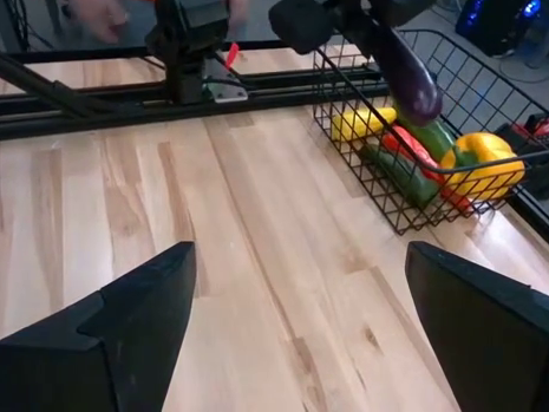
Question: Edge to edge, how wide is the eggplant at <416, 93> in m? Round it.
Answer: Approx. 0.04 m.

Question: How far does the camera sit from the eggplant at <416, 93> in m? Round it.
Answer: Approx. 0.36 m.

